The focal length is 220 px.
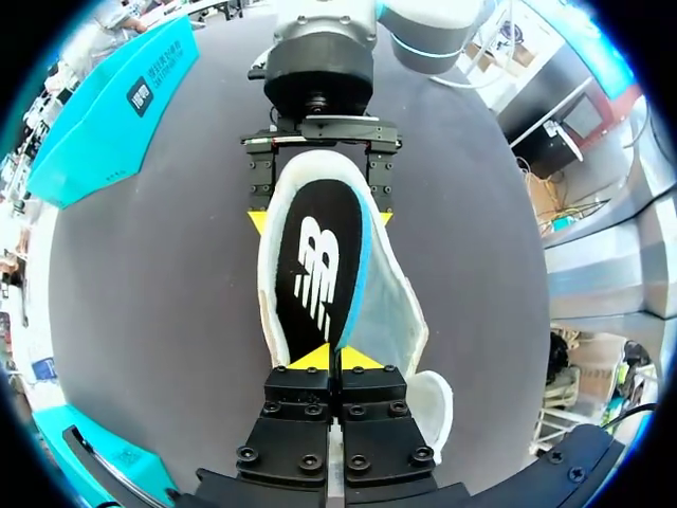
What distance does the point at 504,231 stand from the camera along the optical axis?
25.8 cm

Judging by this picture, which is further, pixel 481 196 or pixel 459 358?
pixel 481 196

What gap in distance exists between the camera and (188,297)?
196 mm

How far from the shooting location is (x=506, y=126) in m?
1.183

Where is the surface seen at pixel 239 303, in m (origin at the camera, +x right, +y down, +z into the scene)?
(-0.095, 0.043, 0.202)

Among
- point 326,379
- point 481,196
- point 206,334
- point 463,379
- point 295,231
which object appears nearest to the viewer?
point 326,379

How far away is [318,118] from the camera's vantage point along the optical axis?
0.149 metres

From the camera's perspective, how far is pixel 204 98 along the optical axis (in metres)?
0.246

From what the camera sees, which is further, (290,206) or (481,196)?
(481,196)

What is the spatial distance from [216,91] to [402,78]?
328 mm

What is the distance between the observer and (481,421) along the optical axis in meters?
0.202

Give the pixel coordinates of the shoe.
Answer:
(400, 312)

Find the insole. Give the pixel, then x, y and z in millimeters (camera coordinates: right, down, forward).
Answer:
[317, 265], at (-9, 3, 108)

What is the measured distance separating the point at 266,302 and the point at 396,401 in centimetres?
8.2

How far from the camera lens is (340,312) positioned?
0.102 metres

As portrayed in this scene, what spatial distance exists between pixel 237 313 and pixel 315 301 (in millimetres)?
131

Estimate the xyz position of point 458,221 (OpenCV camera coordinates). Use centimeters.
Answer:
(15.4, -4.7, 24.9)

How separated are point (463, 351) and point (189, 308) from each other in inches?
12.23

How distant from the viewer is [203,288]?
200 mm
